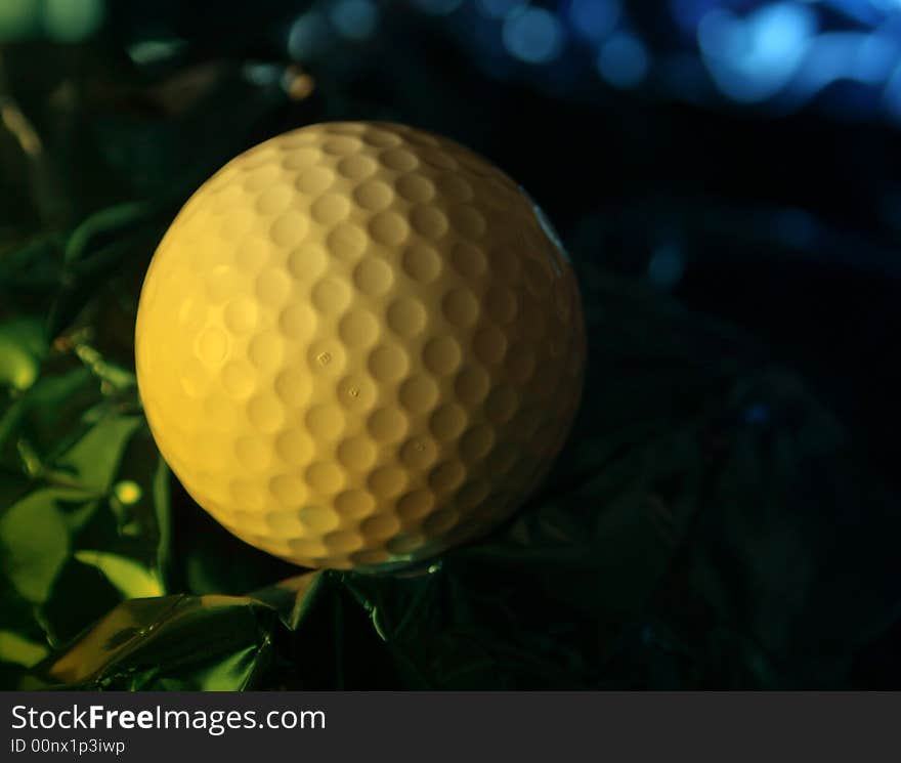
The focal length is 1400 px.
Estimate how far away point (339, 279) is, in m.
0.129
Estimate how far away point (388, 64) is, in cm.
18.4
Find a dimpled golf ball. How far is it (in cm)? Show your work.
Pixel: (359, 346)
Endpoints: (147, 420), (571, 272)
Size in pixels = sqrt((571 - 147)^2 + (420 - 272)^2) = 449 px
Actual size: about 4.3 cm
Distance = focal length * actual size / size in pixels = 1400 * 4.3 / 449 = 13.4 cm
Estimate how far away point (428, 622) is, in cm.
14.8
